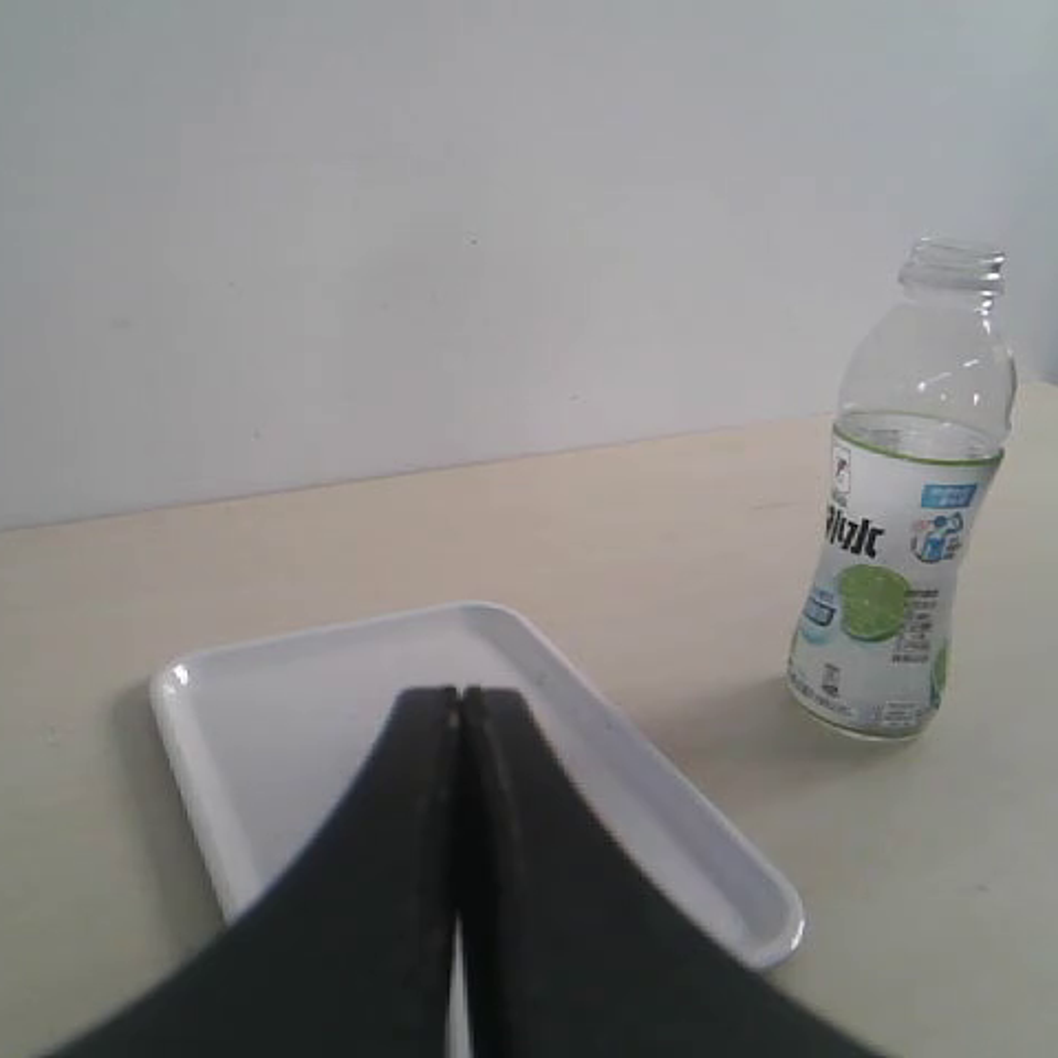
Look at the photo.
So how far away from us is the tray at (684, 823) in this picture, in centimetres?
The tray at (684, 823) sits about 43.7 centimetres away.

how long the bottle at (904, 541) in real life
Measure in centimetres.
About 22.1 centimetres, I think.

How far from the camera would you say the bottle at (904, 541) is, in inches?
18.5 inches, roughly.

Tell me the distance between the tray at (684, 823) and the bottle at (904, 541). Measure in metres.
~0.154 metres

